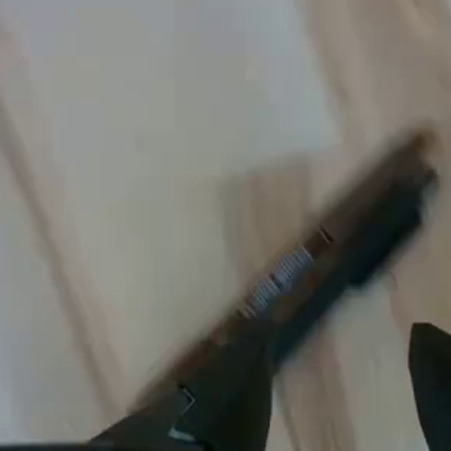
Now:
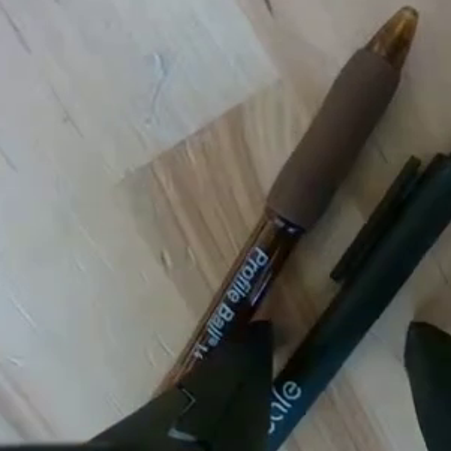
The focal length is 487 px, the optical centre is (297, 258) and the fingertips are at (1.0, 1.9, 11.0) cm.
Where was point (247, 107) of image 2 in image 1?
[314, 161]
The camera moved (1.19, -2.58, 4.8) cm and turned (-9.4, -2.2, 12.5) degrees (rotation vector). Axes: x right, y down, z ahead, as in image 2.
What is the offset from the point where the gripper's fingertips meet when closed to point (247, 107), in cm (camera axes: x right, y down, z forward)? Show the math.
In image 1: (314, 161)
Lens distortion: small
Without the rotation = (314, 161) rotated by (9.4, 2.2, -12.5) degrees = (302, 71)
Shift in x = 302 - 247 = 55 px
Pixels from centre = 302 - 297 = 5 px
Depth = (focal length * move right - pixels from centre * move ahead) / shift = (487 * 1.19 - 5 * 4.8) / 55 = (579.53 - 24) / 55 = 555.53 / 55 = 10.1 cm
Right of the camera = (x - centre x) * depth / focal length = (247 - 297) * 10.1 / 487 = -1.0 cm
Down from the camera = (y - centre y) * depth / focal length = (107 - 258) * 10.1 / 487 = -3.1 cm
From the fingertips = (right, down, depth) - fingertips = (-1.0, -3.1, 10.1) - (1.0, 1.9, 11.0) = (-2.0, -5.0, -0.9) cm
Between the fingers? no
